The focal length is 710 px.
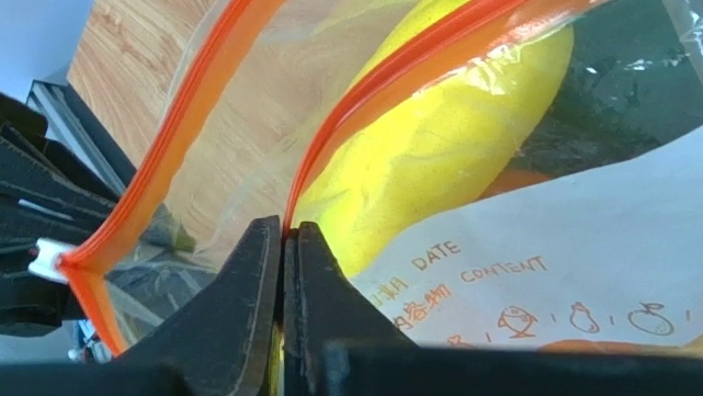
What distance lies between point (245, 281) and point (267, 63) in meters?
0.414

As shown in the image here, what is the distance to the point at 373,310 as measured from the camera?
0.098 meters

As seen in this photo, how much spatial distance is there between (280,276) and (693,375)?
3.24 inches

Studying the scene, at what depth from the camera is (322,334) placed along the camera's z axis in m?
0.088

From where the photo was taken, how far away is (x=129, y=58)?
0.637 meters

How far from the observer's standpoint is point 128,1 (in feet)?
2.132

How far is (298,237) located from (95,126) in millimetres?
609

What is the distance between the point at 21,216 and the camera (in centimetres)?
19.8

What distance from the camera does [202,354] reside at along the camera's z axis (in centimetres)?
8.0

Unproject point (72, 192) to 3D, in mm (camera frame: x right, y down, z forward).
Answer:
(-83, -2, 203)

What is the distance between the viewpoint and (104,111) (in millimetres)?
662

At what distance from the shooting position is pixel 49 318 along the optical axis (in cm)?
52.1

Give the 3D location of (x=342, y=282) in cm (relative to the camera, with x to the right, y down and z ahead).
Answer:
(-0.2, 1.3, 10.9)

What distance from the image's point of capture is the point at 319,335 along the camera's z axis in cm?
8.7

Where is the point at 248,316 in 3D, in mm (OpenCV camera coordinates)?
(-14, 16, 94)

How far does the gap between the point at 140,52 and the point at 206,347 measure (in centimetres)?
59.1

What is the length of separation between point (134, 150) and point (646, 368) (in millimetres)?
620

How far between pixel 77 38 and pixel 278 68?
388mm
